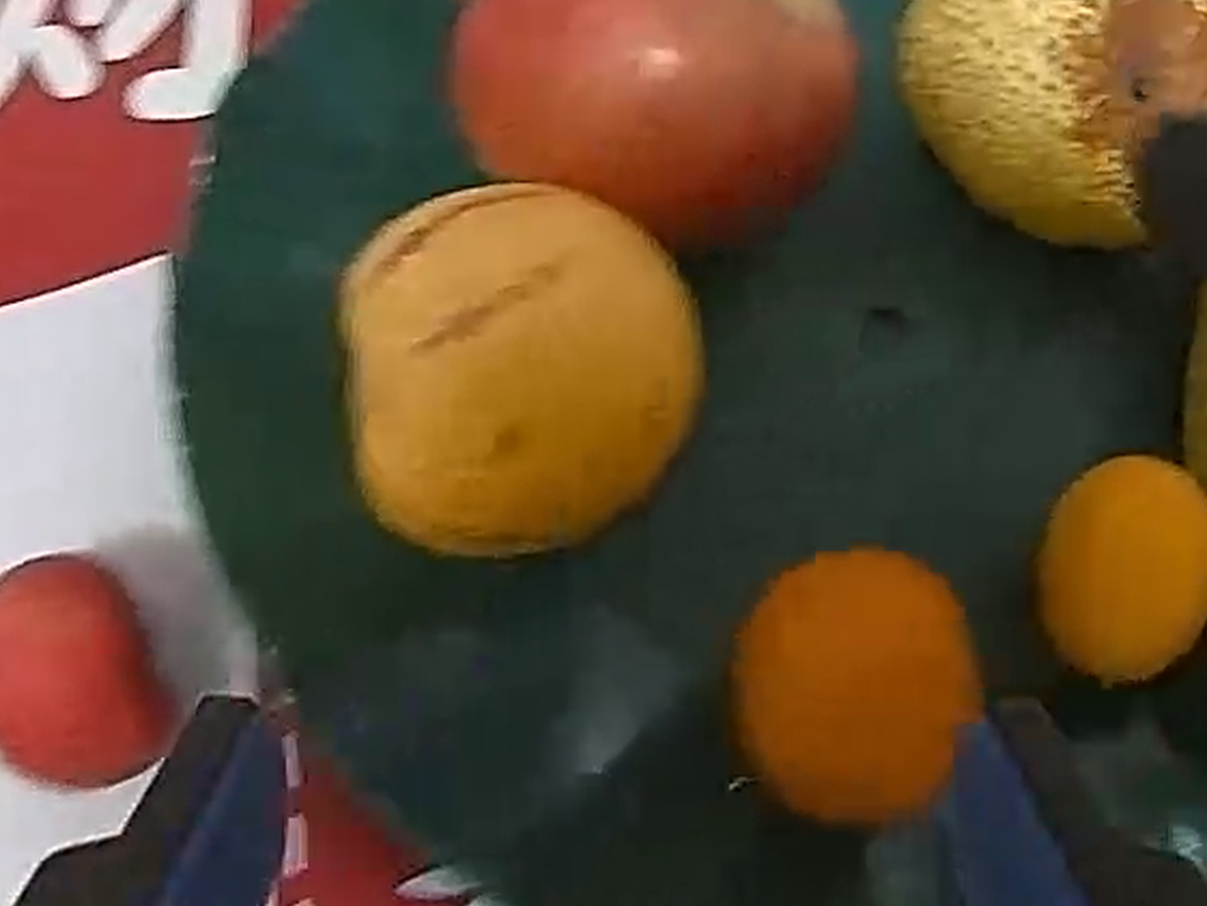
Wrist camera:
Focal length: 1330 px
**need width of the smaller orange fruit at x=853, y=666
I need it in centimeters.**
approx. 3.4 cm

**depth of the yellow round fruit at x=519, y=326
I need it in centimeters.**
approx. 17.2 cm

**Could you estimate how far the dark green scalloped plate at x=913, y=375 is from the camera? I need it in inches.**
approx. 9.1 in

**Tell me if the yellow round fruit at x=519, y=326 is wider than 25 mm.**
yep

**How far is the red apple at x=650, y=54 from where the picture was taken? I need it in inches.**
approx. 7.7 in

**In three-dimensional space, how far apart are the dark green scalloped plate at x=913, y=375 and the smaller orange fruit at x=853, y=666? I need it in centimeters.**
approx. 7.3 cm

